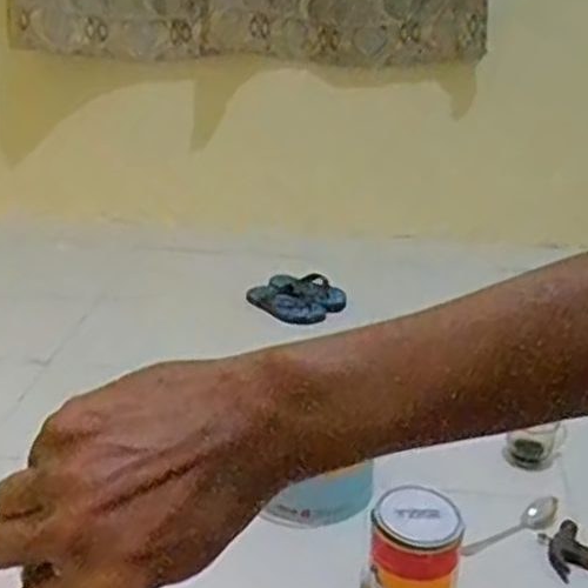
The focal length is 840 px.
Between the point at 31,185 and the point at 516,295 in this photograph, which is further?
the point at 31,185

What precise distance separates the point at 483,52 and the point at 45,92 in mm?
1093

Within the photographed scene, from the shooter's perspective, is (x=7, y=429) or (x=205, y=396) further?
(x=7, y=429)

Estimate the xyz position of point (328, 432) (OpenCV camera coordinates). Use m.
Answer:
(0.014, 0.054, 0.330)

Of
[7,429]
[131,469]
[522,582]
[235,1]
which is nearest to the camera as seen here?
[131,469]

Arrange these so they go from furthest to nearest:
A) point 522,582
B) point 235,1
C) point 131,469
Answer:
point 235,1, point 522,582, point 131,469

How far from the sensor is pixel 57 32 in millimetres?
2062

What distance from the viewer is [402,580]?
101.2 centimetres

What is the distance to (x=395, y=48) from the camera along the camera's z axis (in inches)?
83.18

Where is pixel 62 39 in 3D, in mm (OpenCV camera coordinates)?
(-565, -622, 2069)

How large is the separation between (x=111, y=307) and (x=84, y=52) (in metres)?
0.785

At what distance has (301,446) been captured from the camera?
32.7 centimetres

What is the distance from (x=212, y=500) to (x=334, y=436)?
5.4cm

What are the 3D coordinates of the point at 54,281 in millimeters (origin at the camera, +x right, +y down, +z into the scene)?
(-521, -27, 1841)

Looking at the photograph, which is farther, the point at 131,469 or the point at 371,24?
the point at 371,24

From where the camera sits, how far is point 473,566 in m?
1.082

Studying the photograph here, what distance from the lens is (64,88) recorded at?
2136 millimetres

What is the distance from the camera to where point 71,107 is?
7.118ft

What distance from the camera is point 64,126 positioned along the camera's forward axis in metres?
2.193

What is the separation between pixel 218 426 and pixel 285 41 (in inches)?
76.71

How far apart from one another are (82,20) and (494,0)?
97.5 centimetres

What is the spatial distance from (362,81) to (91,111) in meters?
0.707

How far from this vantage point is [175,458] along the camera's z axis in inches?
12.29
